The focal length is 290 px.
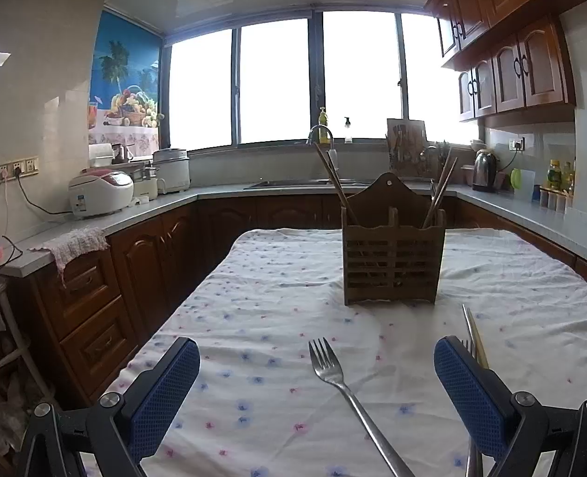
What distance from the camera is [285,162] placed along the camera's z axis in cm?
204.8

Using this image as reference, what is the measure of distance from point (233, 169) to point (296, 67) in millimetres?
959

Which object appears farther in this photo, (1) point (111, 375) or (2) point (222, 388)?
(1) point (111, 375)

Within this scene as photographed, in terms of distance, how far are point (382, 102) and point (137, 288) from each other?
2.017 meters

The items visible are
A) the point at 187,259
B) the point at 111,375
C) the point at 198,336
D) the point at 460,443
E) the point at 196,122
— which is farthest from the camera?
the point at 196,122

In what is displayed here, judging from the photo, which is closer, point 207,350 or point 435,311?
point 207,350

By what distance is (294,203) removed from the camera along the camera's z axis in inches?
58.83

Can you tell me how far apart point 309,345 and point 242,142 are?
2.139 metres

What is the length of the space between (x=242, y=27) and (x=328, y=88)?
3.137ft

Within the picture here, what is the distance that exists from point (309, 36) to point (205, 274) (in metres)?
1.936

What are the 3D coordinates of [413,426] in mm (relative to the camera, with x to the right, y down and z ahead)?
(99, 158, 187)

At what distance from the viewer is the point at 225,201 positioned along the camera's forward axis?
1.547 metres

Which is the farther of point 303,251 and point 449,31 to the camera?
point 449,31

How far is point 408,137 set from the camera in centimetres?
164.1

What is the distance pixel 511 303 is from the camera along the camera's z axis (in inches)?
13.52

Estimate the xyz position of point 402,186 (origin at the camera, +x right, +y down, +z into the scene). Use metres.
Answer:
(0.167, -0.081, 0.414)

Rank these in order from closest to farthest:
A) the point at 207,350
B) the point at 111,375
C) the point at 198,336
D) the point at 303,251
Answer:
1. the point at 207,350
2. the point at 198,336
3. the point at 303,251
4. the point at 111,375

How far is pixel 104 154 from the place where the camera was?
1438 mm

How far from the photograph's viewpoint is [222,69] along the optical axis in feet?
6.684

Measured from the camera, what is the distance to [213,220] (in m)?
1.591

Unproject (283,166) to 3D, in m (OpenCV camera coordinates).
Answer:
(-0.081, -0.525, 2.059)

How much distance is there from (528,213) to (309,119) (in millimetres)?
1694

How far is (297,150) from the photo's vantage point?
6.593 feet
